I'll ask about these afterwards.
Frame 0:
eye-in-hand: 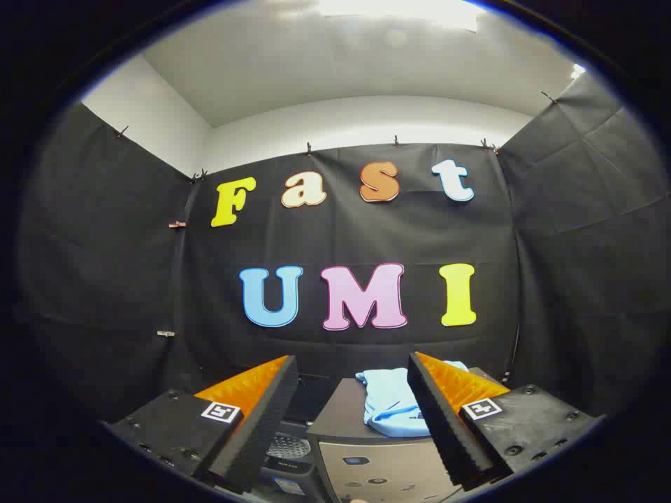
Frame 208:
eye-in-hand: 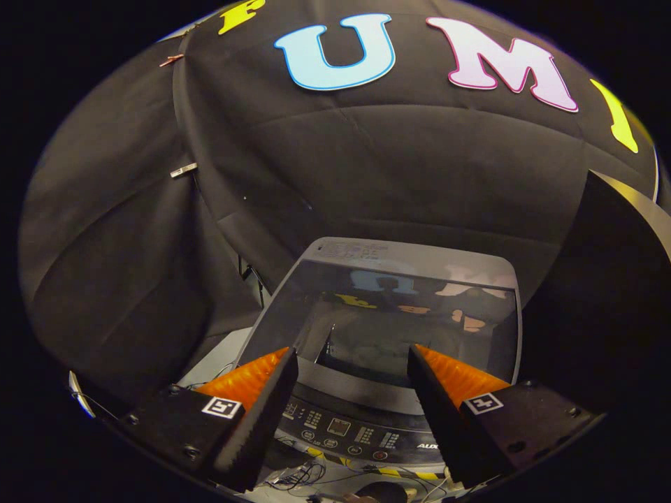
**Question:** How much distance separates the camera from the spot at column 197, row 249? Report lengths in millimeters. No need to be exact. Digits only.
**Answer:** 856

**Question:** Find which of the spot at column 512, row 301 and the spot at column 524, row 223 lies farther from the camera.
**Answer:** spot at column 524, row 223

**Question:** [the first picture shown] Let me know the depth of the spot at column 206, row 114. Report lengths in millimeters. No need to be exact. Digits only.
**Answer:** 1479

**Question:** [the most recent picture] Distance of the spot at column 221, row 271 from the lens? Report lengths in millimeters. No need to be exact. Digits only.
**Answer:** 1002

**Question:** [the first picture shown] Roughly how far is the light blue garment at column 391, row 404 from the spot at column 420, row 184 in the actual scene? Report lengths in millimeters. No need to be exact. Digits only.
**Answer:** 1036

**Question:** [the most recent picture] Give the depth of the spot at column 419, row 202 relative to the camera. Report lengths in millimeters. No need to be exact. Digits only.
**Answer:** 560

